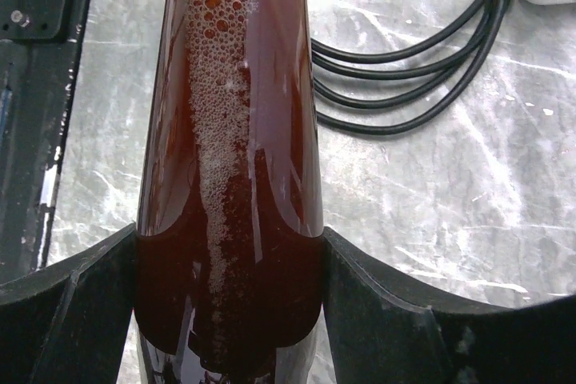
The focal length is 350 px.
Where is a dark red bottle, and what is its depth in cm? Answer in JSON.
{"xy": [230, 246], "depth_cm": 10.0}
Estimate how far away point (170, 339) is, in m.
0.108
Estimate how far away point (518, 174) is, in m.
0.196
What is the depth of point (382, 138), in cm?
21.6
